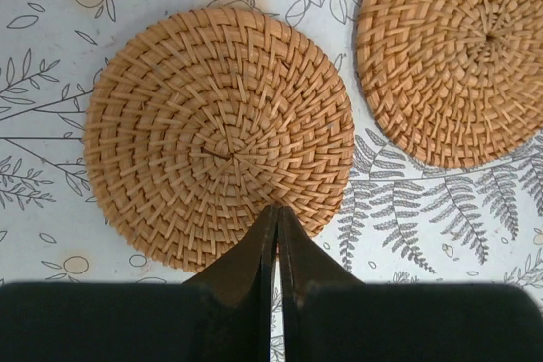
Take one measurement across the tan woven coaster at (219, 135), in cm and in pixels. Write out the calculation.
True size ≈ 9.4 cm
Opposite edges: (88, 173), (346, 93)
Size in the image = sqrt((346 - 88)^2 + (173 - 93)^2) = 270 px
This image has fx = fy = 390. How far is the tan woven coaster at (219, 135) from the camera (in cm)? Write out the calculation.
Depth = focal length * true size / size in the image = 390 * 9.4 / 270 = 13.6 cm
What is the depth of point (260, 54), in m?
0.130
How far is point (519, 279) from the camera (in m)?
0.202
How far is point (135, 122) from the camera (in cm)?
12.8
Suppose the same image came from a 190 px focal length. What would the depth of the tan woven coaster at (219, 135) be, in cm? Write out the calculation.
Depth = focal length * true size / size in the image = 190 * 9.4 / 270 = 6.6 cm
